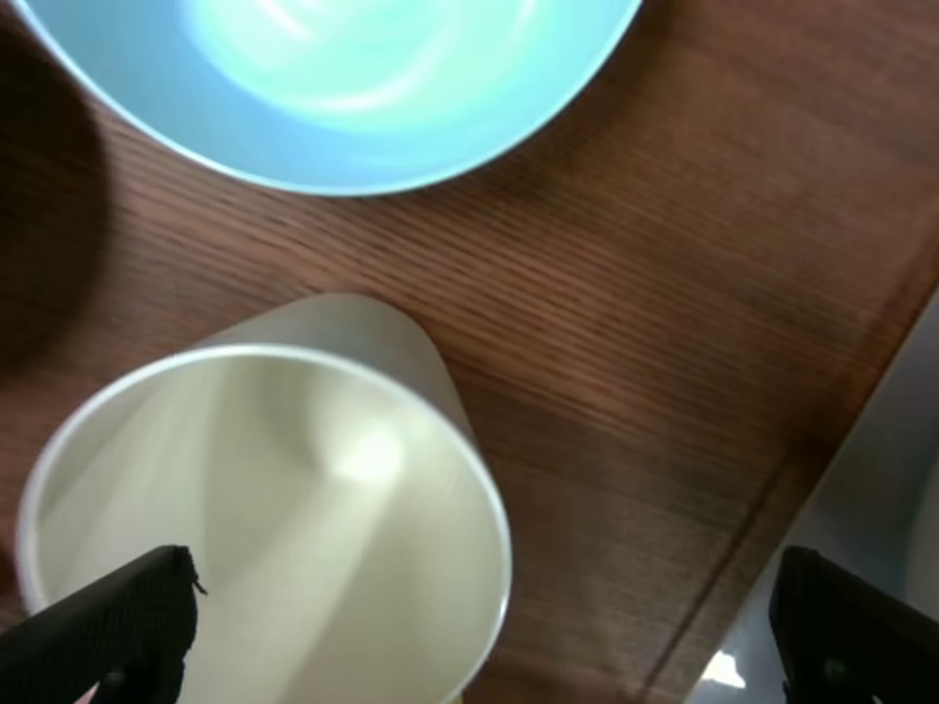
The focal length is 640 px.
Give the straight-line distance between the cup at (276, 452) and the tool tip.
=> 10.2 cm
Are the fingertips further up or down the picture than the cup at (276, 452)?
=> down
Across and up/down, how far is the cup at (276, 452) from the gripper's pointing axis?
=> 5.9 cm to the left, 3.1 cm down
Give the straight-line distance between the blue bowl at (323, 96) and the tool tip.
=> 12.3 cm
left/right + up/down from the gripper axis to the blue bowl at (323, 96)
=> 4.1 cm to the left, 6.0 cm up
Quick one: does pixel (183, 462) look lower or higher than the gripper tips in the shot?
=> higher
